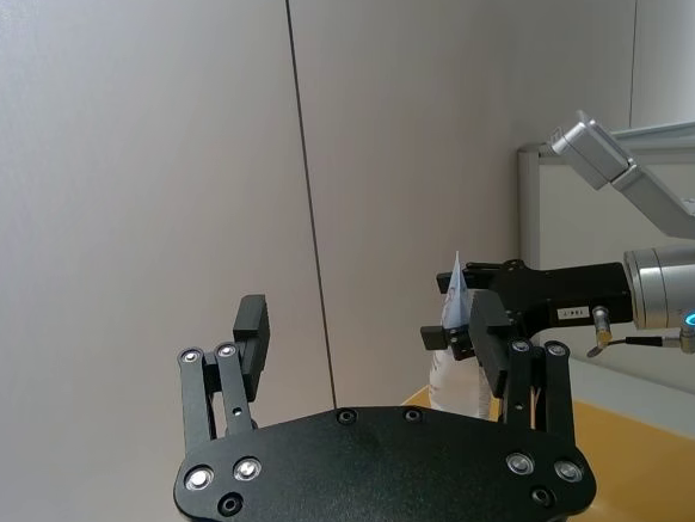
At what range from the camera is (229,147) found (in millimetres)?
452

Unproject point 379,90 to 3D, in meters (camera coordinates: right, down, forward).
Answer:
(0.039, -0.210, 0.573)

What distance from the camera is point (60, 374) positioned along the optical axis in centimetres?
38.0

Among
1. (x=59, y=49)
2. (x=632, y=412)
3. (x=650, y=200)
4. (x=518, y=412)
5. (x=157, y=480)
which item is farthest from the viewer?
(x=632, y=412)

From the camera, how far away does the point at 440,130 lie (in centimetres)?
66.3

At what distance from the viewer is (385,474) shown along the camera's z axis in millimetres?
110

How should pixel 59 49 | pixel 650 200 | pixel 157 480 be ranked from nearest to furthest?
pixel 650 200, pixel 59 49, pixel 157 480

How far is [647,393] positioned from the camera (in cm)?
71.6

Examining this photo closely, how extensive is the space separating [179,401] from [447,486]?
1.338 ft

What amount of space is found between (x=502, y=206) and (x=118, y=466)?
26.38 inches

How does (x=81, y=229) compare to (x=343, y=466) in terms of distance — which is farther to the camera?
(x=81, y=229)

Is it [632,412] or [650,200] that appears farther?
[632,412]

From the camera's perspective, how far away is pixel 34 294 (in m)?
0.358

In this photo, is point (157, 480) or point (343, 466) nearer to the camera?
point (343, 466)

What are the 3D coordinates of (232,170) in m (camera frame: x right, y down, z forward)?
(-0.112, -0.089, 0.457)

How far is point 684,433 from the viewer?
2.033 feet

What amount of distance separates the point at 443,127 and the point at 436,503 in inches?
24.57

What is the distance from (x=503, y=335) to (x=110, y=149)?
0.348m

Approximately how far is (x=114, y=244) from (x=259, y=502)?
1.132ft

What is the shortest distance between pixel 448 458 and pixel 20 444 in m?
0.389

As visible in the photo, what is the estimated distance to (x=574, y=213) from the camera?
2.509 ft

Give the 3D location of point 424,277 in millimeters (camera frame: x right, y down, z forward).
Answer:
(114, 24, 693)

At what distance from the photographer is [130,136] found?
0.390 metres
